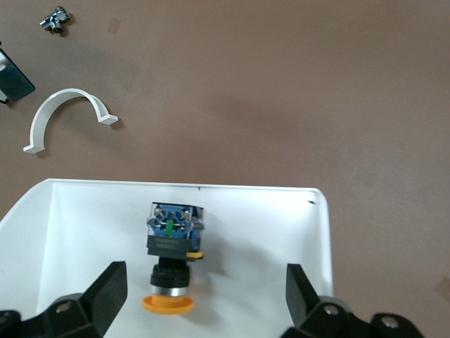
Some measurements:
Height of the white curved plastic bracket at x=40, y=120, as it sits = 0.8 inches
